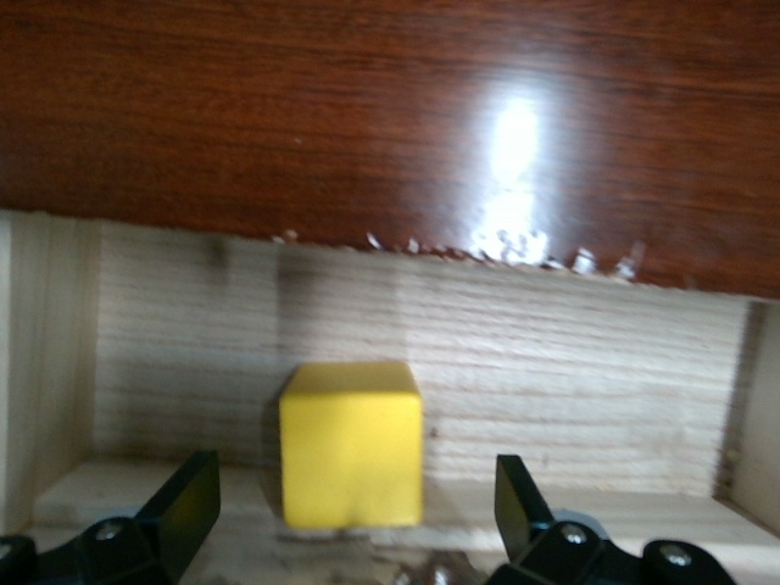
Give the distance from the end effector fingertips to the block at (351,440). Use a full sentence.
The block at (351,440) is located 9 millimeters from the end effector's fingertips.
